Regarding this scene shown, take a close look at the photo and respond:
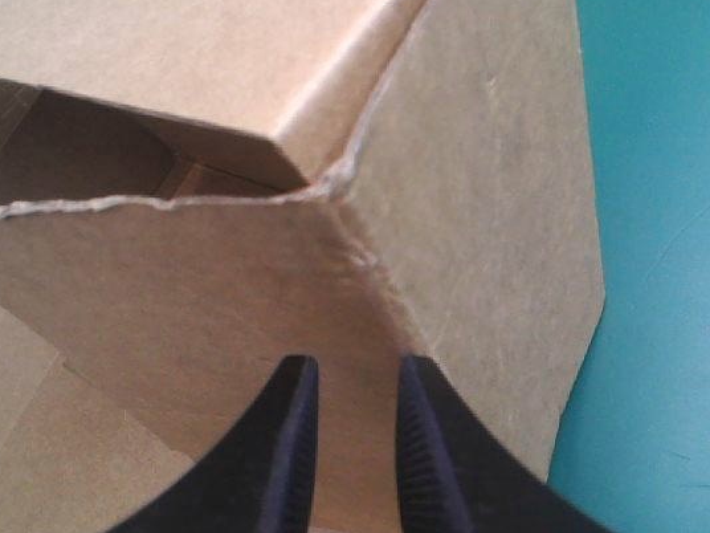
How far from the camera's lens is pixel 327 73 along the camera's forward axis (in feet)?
0.304

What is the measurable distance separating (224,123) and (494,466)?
58 millimetres

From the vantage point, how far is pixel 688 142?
271 millimetres

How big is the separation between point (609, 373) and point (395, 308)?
16.6 cm

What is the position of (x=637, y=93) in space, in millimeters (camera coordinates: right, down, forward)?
(125, -77, 289)

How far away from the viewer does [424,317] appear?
122 mm

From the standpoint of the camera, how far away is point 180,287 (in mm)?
129

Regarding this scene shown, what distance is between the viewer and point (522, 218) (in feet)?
0.524

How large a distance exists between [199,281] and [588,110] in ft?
0.759

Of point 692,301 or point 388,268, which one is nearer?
point 388,268

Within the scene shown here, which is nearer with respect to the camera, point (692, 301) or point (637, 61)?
point (692, 301)

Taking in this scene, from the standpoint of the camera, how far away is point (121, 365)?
0.623 ft

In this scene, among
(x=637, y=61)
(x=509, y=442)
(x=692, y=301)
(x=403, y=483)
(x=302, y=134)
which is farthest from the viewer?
(x=637, y=61)

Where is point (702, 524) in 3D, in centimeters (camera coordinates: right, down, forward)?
(11.3, 8.4, 22.1)

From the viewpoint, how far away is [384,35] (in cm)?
10.0

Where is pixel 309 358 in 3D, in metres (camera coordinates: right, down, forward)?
(-0.008, 0.016, 0.116)

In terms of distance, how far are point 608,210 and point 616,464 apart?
10.1cm

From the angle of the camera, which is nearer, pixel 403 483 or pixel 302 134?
pixel 302 134

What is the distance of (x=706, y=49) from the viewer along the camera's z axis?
0.282 m

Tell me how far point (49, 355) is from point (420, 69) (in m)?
0.273

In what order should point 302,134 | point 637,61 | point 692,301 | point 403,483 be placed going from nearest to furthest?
point 302,134, point 403,483, point 692,301, point 637,61

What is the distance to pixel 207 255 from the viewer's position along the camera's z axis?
11.4 centimetres
